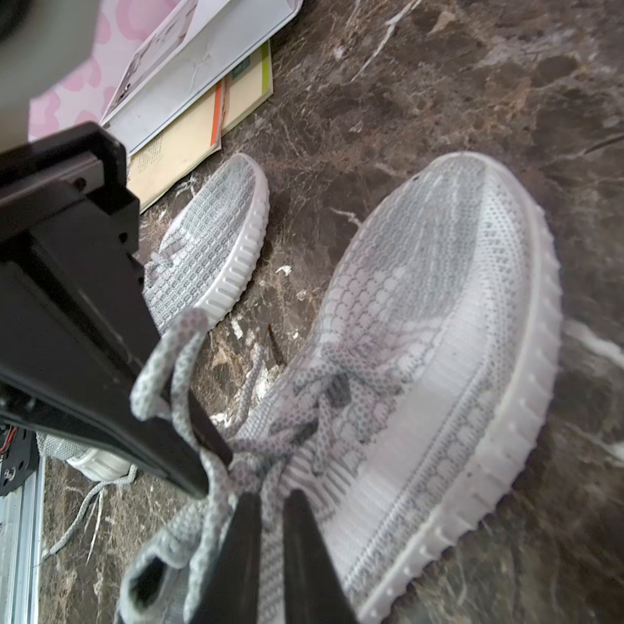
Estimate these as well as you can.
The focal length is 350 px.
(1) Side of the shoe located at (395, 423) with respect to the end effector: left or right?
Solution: right
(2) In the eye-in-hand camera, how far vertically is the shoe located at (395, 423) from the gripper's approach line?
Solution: 0.5 cm up
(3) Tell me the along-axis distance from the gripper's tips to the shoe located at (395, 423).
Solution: 2.6 cm
